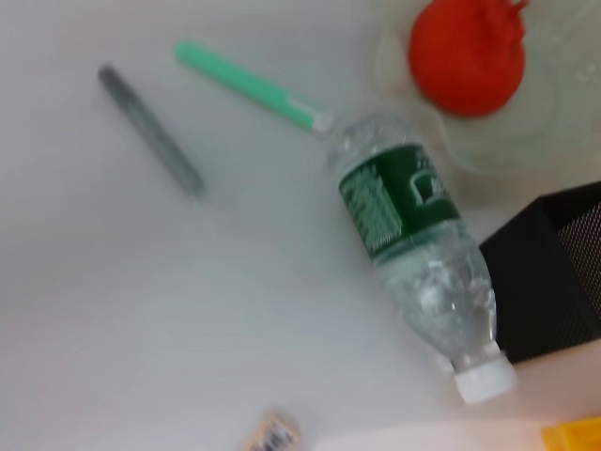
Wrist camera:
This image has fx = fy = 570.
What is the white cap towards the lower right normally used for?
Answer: It is used to seal the container so the liquid doesn't spill.
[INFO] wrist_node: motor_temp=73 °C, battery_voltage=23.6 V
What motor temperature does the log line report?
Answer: The log line reports a motor temperature of 73 °C.
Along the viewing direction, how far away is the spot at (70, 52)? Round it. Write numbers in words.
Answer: sixteen inches
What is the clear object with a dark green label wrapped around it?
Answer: It is a plastic water bottle.
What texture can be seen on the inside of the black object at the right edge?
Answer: A fine mesh pattern
